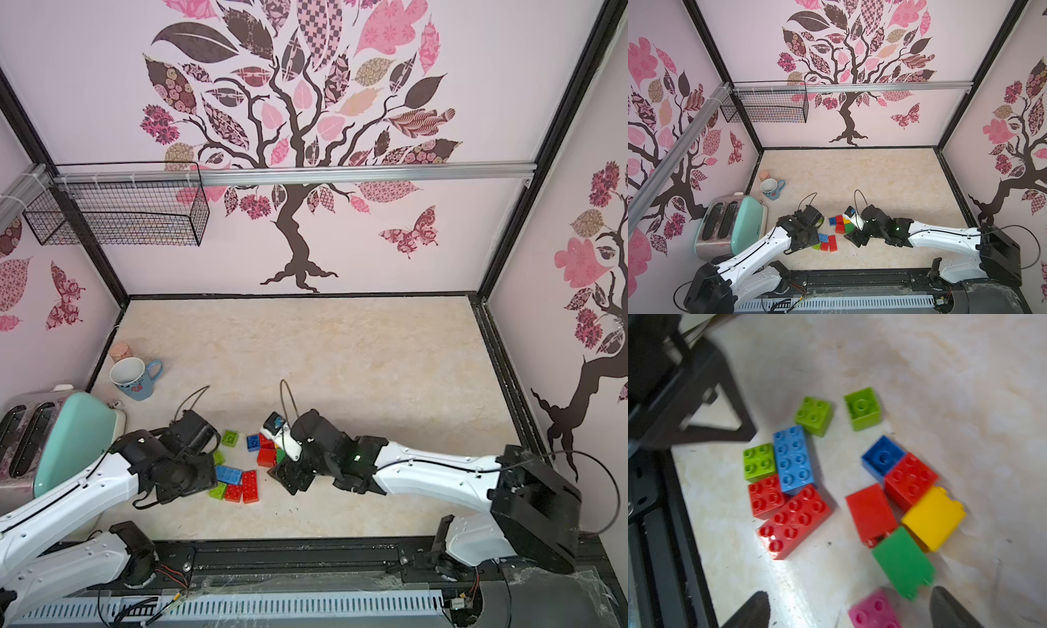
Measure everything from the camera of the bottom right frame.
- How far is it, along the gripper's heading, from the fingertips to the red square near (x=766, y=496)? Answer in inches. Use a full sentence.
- The approach depth from the fingertips to the red square near (x=766, y=496) is about 4.5 in.
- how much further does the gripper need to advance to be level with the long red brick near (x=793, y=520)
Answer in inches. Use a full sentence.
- Along the gripper's pointing direction, the long red brick near (x=793, y=520) lies ahead of the fingertips by 3.7 in.
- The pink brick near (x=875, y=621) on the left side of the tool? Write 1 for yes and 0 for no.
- 0
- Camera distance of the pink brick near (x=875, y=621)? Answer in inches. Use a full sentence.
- The depth at the pink brick near (x=875, y=621) is 6.2 in.
